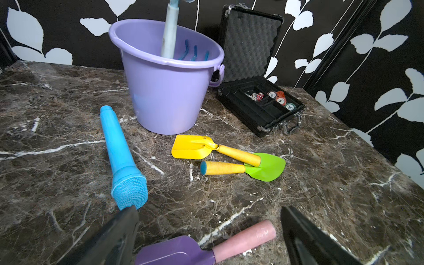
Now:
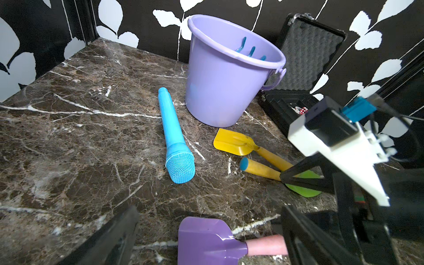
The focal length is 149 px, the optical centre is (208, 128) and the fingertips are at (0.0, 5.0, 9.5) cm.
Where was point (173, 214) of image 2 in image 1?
[130, 247]
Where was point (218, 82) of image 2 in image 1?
[159, 90]
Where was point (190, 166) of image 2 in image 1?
[139, 191]
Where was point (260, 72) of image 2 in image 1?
[200, 73]
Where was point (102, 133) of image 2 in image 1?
[31, 179]
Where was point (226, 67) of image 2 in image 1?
[162, 74]
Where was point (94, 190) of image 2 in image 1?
[24, 254]
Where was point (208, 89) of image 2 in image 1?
[153, 99]
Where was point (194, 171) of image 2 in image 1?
[148, 192]
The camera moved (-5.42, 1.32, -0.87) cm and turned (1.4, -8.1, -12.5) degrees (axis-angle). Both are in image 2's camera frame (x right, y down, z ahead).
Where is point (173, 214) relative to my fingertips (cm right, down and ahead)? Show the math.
Match in image 1: (130, 247)
Lens distortion: small
Without the rotation = (130, 247) rotated by (-1.4, 8.1, 12.5) degrees = (132, 228)
Shift in x = 132 - 173 = -41 px
Pixels from centre = 132 - 208 = -76 px
Depth = (focal length * move right - pixels from centre * move ahead) / shift = (149 * (-5.42) - (-76) * (-0.87)) / (-41) = (-807.58 - 66.12) / (-41) = -873.7 / (-41) = 21.3 cm
Right of the camera ≈ -5.0 cm
Down from the camera ≈ 11.5 cm
From the fingertips = (right, down, depth) - fingertips = (-5.0, 11.5, 21.3) - (0.0, 5.0, 9.5) = (-5.0, 6.5, 11.8) cm
If I closed now, would that point be between the fingertips? no
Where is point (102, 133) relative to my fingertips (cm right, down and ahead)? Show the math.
Match in image 1: (31, 179)
Lens distortion: small
Without the rotation = (31, 179) rotated by (-1.4, 8.1, 12.5) degrees = (68, 143)
Shift in x = 68 - 102 = -34 px
Pixels from centre = 68 - 208 = -140 px
Depth = (focal length * move right - pixels from centre * move ahead) / shift = (149 * (-5.42) - (-140) * (-0.87)) / (-34) = (-807.58 - 121.8) / (-34) = -929.38 / (-34) = 27.3 cm
Right of the camera = (x - centre x) * depth / focal length = (102 - 208) * 27.3 / 149 = -19.4 cm
Down from the camera = (y - centre y) * depth / focal length = (133 - 128) * 27.3 / 149 = 0.9 cm
From the fingertips = (right, down, depth) - fingertips = (-19.4, 0.9, 27.3) - (0.0, 5.0, 9.5) = (-19.4, -4.1, 17.8) cm
If I closed now, would that point be between the fingertips? no
